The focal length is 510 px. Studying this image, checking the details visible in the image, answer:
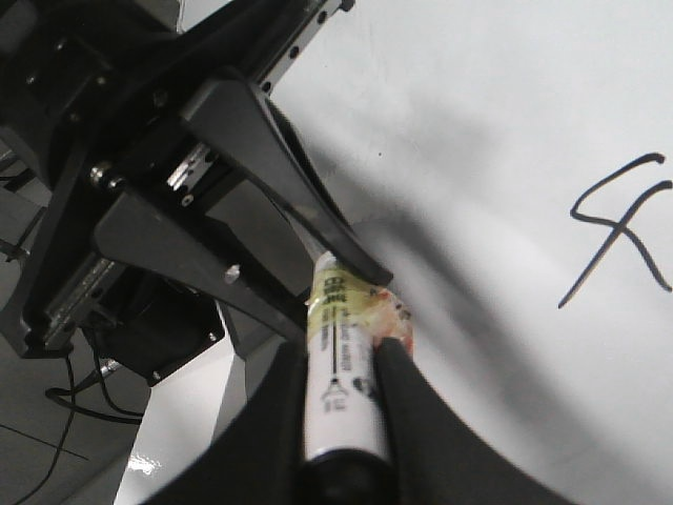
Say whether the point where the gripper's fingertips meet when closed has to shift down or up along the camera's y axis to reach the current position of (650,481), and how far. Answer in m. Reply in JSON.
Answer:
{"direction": "down", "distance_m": 0.052}

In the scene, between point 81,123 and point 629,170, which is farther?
point 629,170

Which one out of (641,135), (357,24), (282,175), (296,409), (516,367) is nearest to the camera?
(296,409)

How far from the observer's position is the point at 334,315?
0.387 ft

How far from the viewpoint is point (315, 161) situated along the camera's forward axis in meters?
0.423

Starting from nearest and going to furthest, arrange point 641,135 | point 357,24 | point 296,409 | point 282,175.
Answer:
1. point 296,409
2. point 282,175
3. point 641,135
4. point 357,24

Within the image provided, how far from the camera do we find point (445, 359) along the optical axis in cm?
27.7

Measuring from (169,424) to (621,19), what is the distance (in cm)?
50.7

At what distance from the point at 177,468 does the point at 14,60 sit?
0.432m

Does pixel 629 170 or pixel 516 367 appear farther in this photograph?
pixel 516 367

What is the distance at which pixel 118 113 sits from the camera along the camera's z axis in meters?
0.159

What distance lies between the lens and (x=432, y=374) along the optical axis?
0.285 meters

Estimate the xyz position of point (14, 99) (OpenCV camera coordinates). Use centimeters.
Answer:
(-10.7, -4.7, 17.1)

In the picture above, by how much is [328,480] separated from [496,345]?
7.32 inches

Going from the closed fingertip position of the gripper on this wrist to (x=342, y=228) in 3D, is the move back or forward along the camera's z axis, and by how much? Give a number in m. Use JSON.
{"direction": "forward", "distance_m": 0.026}

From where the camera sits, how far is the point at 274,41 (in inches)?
6.68

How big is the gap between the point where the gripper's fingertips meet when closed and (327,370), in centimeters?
2.2

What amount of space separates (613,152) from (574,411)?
0.103 metres

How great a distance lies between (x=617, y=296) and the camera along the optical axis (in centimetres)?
19.4

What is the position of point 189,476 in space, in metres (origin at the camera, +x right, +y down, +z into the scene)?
(-0.020, 0.031, 0.068)

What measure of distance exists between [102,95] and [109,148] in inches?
0.64

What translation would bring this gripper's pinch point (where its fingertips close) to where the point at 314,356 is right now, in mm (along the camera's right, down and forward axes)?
(-6, -9, -14)

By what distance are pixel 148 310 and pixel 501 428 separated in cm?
37.4

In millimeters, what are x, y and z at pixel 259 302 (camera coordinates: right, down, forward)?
(-26, 20, 166)

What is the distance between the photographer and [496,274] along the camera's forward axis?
24.7 centimetres

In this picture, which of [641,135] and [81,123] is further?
[641,135]

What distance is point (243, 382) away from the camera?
526mm
